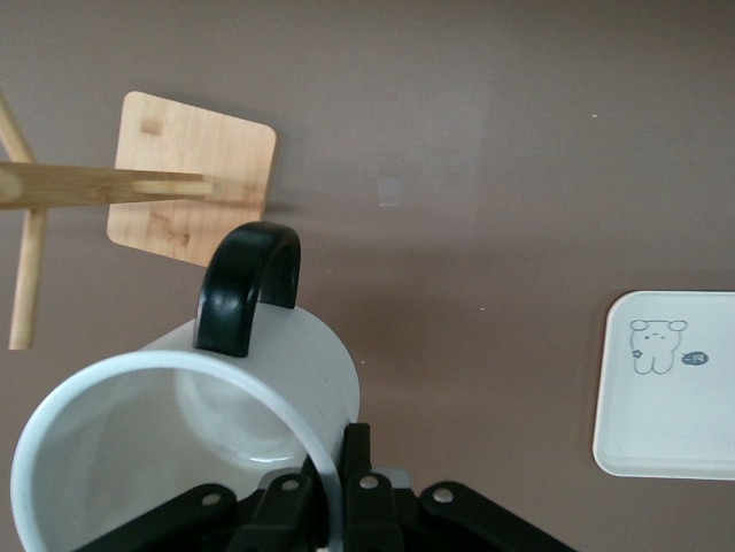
> Which is further into the scene, the spot at x=549, y=378 or the spot at x=62, y=405?
The spot at x=549, y=378
> The spot at x=258, y=519 closer than 0.07 m to the lens? Write 1 for yes and 0 for no.
0
> checking depth order, the spot at x=635, y=228 or the spot at x=399, y=510 nearer the camera?
The spot at x=399, y=510
> How far do you reckon the spot at x=399, y=510 is from the spot at x=258, y=519? Use metres.
0.035 m
> What depth does the camera see the spot at x=535, y=230 at? Use metres.
0.461 m
